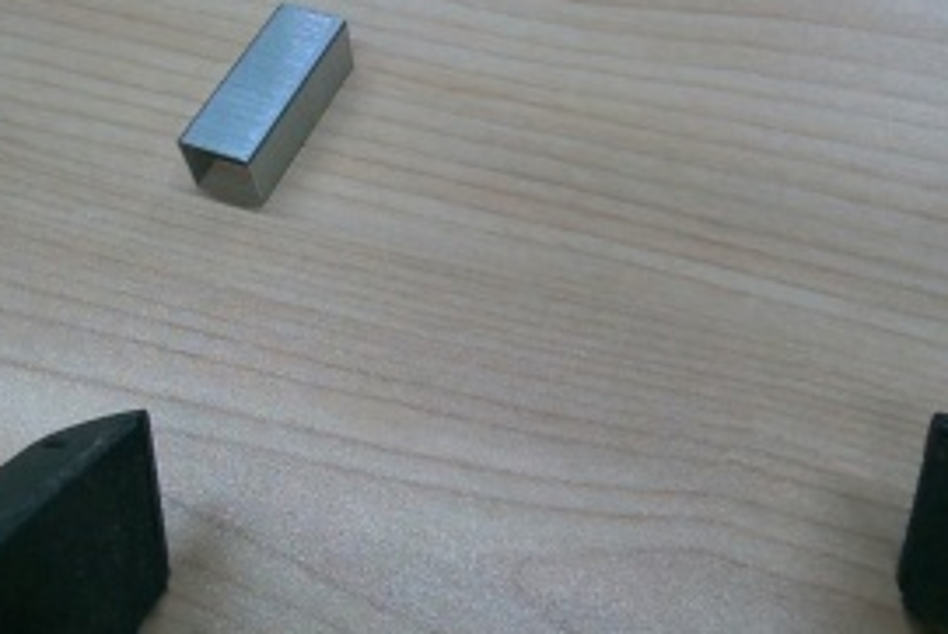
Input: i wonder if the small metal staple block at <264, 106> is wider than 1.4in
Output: nope
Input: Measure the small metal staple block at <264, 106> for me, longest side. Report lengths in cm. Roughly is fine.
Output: 4cm
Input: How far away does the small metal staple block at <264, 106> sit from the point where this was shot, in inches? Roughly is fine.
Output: 5in
